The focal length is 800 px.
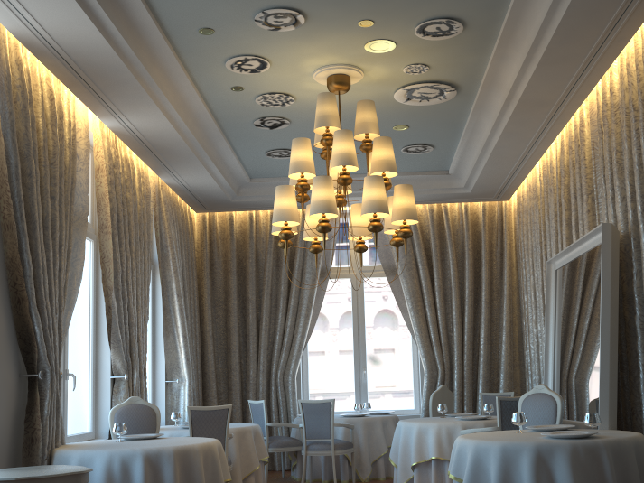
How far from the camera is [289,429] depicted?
12070mm

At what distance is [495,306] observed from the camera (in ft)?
41.0

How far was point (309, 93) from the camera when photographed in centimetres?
849

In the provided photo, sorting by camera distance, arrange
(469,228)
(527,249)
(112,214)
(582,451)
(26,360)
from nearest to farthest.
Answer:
(582,451), (26,360), (112,214), (527,249), (469,228)

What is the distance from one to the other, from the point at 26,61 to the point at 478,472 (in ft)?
16.4

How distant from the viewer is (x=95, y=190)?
9.31 m

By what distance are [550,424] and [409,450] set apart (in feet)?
7.90

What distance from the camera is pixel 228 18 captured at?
675 cm

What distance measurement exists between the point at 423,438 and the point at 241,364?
14.6 ft

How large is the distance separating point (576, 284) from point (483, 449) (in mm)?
2789

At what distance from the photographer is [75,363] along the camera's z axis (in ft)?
29.5

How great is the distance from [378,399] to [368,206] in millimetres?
12522

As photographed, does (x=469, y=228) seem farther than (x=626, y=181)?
Yes

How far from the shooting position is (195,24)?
22.5 ft

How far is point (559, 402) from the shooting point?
729cm

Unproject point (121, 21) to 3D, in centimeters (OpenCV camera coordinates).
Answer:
(-159, -175, 651)

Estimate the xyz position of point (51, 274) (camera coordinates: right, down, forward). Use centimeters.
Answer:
(-231, 29, 689)

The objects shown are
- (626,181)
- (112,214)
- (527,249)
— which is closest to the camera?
(626,181)

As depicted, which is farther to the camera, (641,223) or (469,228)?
(469,228)

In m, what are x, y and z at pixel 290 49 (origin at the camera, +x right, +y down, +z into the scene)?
(-0.28, -1.74, 7.38)

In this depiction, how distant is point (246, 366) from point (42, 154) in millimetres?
6295

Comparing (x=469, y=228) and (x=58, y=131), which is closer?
(x=58, y=131)

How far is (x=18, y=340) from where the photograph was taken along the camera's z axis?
21.7ft
